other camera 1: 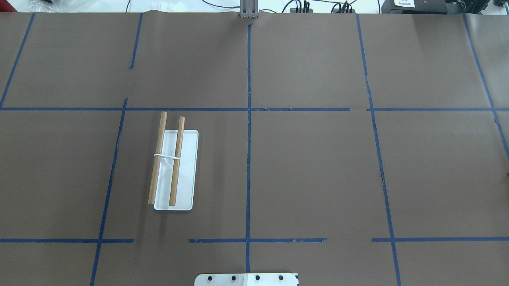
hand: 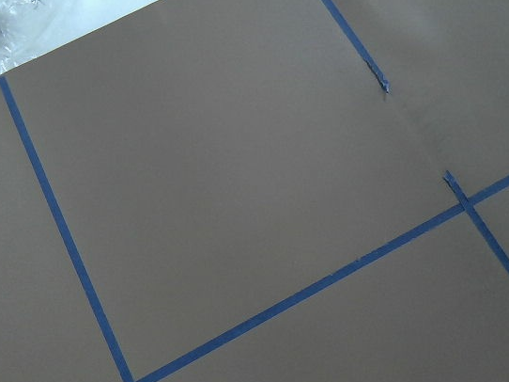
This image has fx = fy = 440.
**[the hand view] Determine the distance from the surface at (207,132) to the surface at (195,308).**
~19.8 centimeters

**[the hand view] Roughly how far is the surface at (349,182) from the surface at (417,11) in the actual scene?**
It comes to 23.9 centimeters.

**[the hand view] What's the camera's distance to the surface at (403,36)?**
Maybe 53.6 centimeters.

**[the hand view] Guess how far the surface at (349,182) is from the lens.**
49.0 centimeters.

